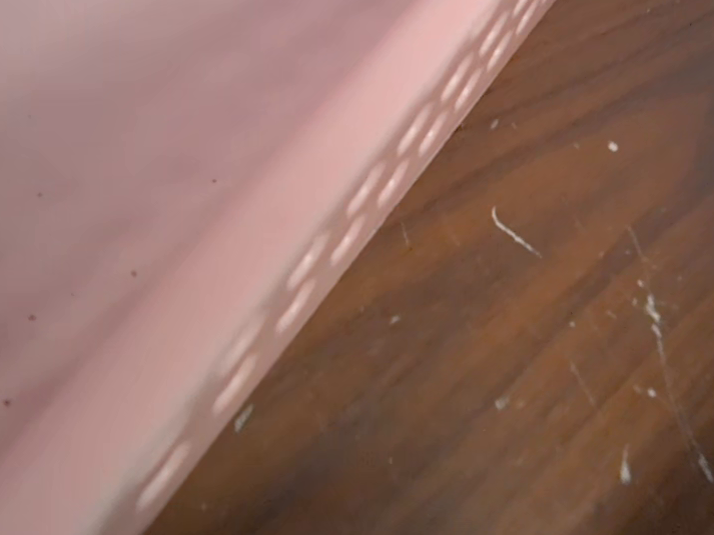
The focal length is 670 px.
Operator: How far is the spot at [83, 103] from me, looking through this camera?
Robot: ~15.4 cm
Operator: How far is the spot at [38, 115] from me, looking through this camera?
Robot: ~15.1 cm
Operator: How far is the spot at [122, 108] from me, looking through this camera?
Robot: ~15.6 cm
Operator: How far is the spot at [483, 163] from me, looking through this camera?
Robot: ~18.9 cm
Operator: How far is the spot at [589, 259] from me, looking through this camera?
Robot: ~18.5 cm
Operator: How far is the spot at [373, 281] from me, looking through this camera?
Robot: ~16.7 cm
